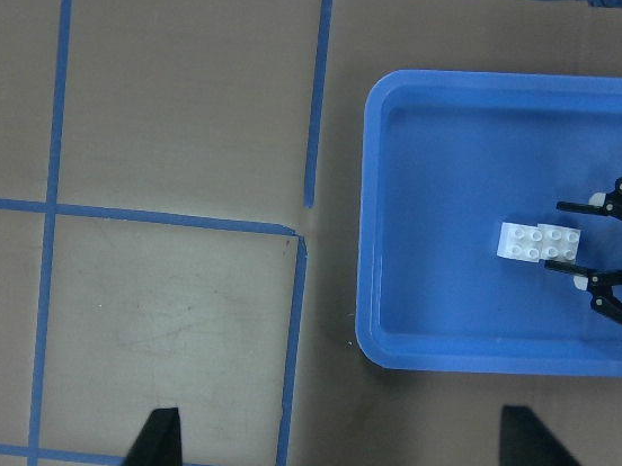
**Question:** What is the depth value of the point at x=252, y=134, in inches? No need to be exact.
**Answer:** 19 inches

**Question:** how far between the point at x=44, y=211 and the point at x=117, y=16
Answer in inches. No need to be exact.
**Answer:** 8 inches

**Question:** For this image, determine the depth of the point at x=3, y=436. Answer in inches. No need to be exact.
**Answer:** 20 inches

**Question:** How far back from the lens is the point at x=450, y=190, in inches? No need to be exact.
**Answer:** 19 inches

**Question:** Give me the depth of the point at x=44, y=211. Answer in inches. No need to be exact.
**Answer:** 19 inches

**Question:** Find the depth of the point at x=321, y=5. Answer in inches. No need to be exact.
**Answer:** 19 inches

